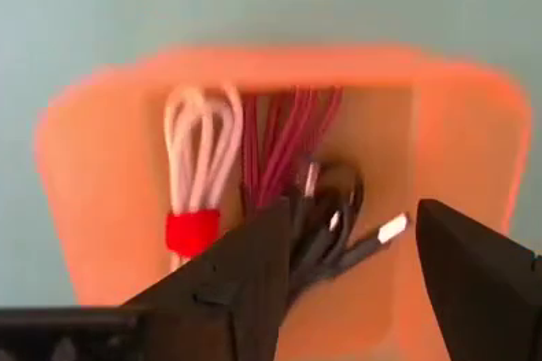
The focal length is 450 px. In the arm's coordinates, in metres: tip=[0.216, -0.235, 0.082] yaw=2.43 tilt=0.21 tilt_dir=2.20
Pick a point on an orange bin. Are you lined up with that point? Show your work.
Orange bin: pixel (283, 106)
Where the gripper would land: (300, 109)
Error right in the image ~ -0.007 m
Error up in the image ~ 0.001 m
Image right, in the arm's axes = (cos(yaw), sin(yaw)) = (cos(2.43), sin(2.43)) = (-0.757, 0.653)
Image up, in the arm's axes = (-sin(yaw), cos(yaw)) = (-0.653, -0.757)
Move = error right * image right + error up * image up = -0.007 * (-0.757, 0.653) + 0.001 * (-0.653, -0.757) = (0.005, -0.005) m
Goal = tip + move = (0.216, -0.235) + (0.005, -0.005) = (0.221, -0.240) m
Distance to move = sqrt(0.005**2 + (-0.005)**2) = 0.007 m
Lined up (within 0.02 m)? 0.007 < 0.02, so yes
